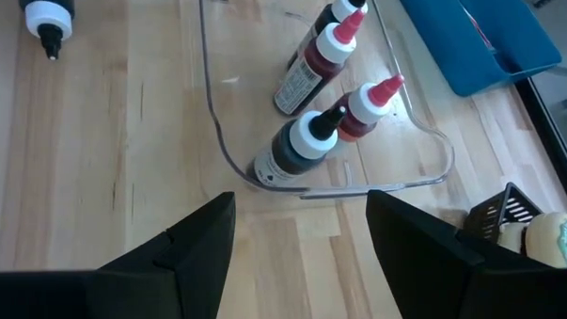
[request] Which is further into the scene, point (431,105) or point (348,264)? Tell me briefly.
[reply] Point (431,105), I'd say.
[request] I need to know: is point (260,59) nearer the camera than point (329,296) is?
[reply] no
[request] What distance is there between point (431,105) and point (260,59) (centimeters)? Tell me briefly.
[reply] Estimated: 23.7 centimeters.
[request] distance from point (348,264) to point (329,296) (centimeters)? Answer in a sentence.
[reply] They're about 3.3 centimeters apart.
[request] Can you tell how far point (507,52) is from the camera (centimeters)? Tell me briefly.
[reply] Around 50.2 centimeters.
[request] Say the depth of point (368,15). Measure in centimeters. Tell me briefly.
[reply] Roughly 42.2 centimeters.
